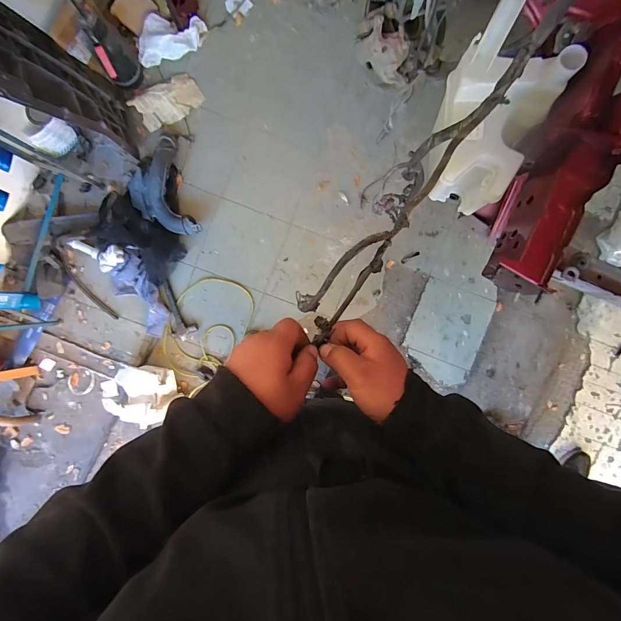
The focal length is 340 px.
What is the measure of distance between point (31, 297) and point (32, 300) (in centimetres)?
1.3

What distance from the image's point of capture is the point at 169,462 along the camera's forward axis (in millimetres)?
272

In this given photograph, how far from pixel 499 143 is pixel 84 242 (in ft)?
4.560

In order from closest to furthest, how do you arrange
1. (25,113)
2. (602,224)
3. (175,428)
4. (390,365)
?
(175,428) → (390,365) → (25,113) → (602,224)

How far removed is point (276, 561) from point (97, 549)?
156 millimetres

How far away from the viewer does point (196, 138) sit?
1.351 meters

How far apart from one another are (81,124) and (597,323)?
2.022 meters

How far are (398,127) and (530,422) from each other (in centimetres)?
132.5

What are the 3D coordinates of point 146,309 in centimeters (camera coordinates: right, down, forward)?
(-67.3, 0.0, 135.0)

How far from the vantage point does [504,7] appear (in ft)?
1.699

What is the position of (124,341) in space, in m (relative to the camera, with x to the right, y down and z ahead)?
(-0.765, 0.129, 1.348)

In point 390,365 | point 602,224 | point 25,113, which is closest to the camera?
point 390,365

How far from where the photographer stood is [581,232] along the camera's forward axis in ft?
4.760

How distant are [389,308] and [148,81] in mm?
1339

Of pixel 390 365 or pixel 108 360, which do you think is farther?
pixel 108 360

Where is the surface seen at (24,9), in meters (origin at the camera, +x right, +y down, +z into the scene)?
(-0.898, -0.939, 1.050)

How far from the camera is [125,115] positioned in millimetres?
1302

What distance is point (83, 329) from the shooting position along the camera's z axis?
1332mm

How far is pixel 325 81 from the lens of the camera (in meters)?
1.309

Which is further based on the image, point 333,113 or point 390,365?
point 333,113

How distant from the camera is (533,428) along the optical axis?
1454 mm

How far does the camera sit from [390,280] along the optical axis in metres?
1.426
